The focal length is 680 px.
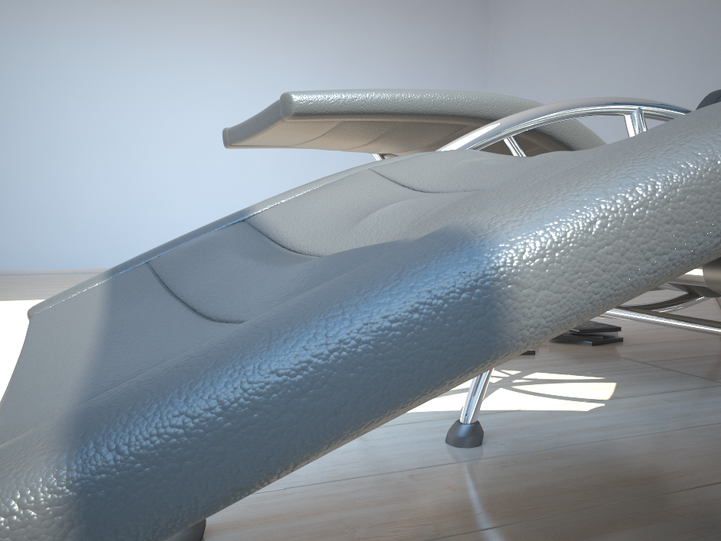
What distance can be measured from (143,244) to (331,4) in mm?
2786

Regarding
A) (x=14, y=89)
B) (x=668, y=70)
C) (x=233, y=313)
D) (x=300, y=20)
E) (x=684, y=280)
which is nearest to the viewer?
(x=233, y=313)

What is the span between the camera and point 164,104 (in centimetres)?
573

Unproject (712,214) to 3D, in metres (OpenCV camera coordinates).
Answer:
(0.16, -0.03, 0.31)

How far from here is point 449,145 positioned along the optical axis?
3.51ft

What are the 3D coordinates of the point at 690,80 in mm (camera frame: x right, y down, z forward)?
(2291, -1318, 4716)

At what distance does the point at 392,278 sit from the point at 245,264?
309 mm

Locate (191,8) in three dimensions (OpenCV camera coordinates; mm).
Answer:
(-1445, -2245, 5759)

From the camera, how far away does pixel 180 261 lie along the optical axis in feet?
2.33

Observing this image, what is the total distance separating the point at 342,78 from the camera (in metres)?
6.34

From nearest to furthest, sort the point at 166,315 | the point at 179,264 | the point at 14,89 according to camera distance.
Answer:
the point at 166,315 → the point at 179,264 → the point at 14,89

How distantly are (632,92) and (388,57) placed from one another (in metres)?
2.34

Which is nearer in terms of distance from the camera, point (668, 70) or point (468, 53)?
point (668, 70)

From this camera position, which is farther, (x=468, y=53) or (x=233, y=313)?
(x=468, y=53)

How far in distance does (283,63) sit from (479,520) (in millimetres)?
5630

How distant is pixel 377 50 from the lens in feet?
21.2

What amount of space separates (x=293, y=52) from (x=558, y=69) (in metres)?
2.37

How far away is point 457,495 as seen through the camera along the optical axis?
43.8 inches

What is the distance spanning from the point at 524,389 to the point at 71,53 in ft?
16.4

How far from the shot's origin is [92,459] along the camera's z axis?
0.79 feet

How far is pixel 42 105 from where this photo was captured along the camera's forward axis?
537cm

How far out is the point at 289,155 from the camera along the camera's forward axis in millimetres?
6189
